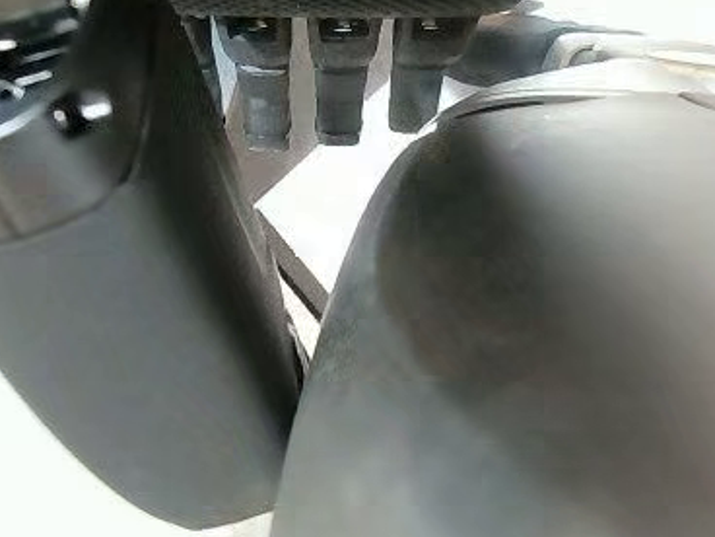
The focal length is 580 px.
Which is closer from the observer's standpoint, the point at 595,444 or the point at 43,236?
the point at 43,236

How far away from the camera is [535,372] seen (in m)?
0.083

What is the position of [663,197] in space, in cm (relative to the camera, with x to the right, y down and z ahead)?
(5.7, -1.3, 11.6)

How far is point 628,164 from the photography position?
4.96 inches

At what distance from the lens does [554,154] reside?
0.128 m

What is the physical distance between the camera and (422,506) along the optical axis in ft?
0.225

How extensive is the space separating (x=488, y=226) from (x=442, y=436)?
0.134ft

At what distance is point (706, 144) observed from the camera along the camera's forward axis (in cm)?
13.9

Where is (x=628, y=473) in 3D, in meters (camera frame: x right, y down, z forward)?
(0.033, 0.025, 0.077)

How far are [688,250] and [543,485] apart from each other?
5.5 cm

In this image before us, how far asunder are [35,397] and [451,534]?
49 millimetres

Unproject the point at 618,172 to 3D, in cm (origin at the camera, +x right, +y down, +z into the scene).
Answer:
(5.2, -1.9, 12.3)

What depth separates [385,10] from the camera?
0.077 meters

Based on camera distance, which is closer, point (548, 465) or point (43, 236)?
point (43, 236)

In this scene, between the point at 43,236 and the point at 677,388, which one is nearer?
the point at 43,236

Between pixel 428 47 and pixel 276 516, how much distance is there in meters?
0.096

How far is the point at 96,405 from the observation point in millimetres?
66

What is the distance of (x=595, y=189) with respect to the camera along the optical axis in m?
0.115

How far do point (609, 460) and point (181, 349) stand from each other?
54 mm

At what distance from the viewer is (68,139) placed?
0.044 m
